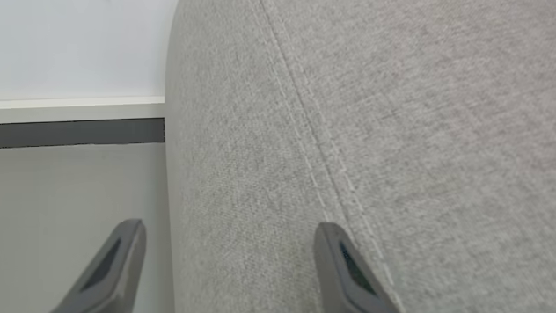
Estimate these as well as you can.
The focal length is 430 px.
Between the point at (x=254, y=289) and the point at (x=339, y=265), the greater distance from the camera belongs to the point at (x=254, y=289).
The distance between the lens and the point at (x=267, y=306) is 11.0 centimeters.
Taking the point at (x=479, y=215) as the reference, the point at (x=222, y=114) is farther away by 7.1 centimeters.
